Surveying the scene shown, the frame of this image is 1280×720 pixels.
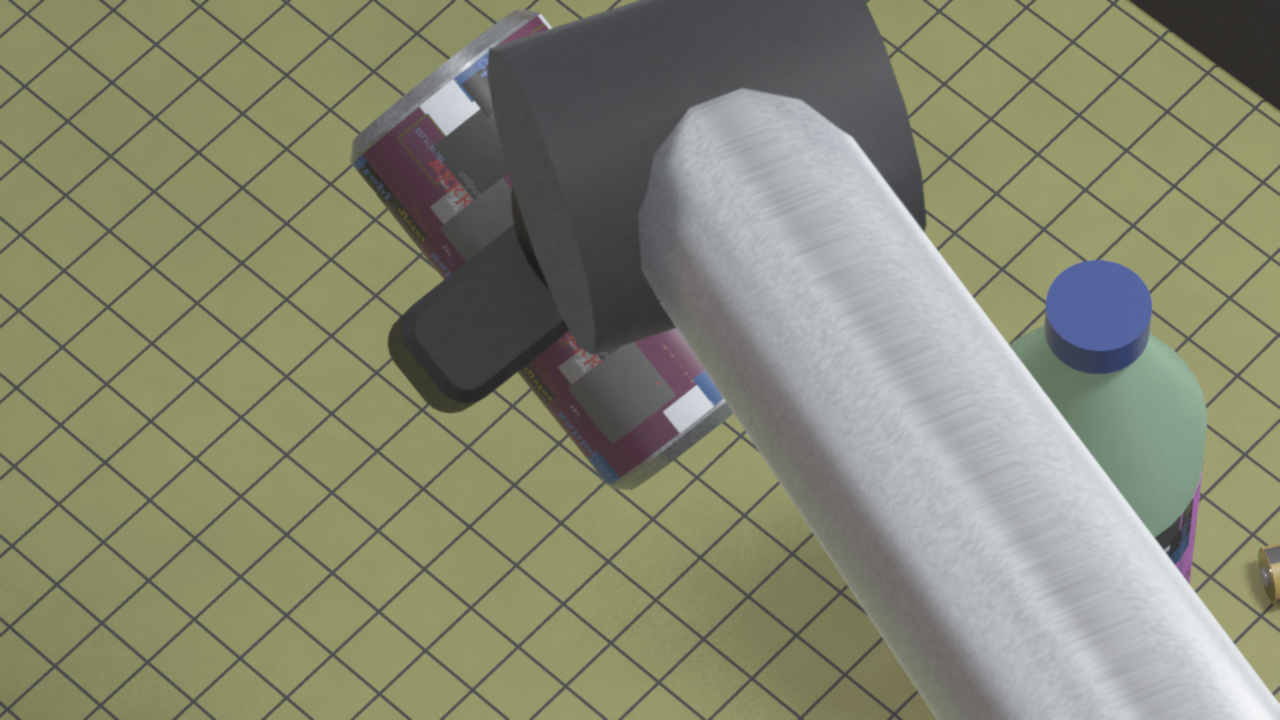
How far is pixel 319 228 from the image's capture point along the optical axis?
1.888 metres

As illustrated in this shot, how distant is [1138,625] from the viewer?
3.498 ft

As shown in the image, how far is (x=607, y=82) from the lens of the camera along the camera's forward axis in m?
1.240

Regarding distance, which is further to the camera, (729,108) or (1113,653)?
(729,108)

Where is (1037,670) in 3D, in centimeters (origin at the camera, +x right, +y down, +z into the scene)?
(7.4, 5.8, 106.7)

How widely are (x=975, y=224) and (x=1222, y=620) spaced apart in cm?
16.5

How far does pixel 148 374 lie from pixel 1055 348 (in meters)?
0.365

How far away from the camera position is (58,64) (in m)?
1.924

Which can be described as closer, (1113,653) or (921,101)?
(1113,653)

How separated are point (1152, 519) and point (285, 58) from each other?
39.8cm

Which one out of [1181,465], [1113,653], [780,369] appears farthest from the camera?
[1181,465]

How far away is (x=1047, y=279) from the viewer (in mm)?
1870

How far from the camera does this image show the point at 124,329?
187.0 centimetres

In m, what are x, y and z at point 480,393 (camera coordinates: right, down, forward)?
(-0.039, 0.008, 1.403)

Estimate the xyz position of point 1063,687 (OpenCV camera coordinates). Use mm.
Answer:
(78, 60, 1060)

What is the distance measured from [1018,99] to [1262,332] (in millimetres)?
119

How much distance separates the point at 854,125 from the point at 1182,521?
0.469m

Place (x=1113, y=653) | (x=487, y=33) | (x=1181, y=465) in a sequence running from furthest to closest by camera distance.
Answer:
(x=1181, y=465)
(x=487, y=33)
(x=1113, y=653)

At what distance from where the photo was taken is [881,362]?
3.768 feet

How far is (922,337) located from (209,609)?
69.7 cm

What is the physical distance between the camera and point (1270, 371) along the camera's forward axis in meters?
1.850

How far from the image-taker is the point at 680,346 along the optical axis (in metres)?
1.538

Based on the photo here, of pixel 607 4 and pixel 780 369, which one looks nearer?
pixel 780 369
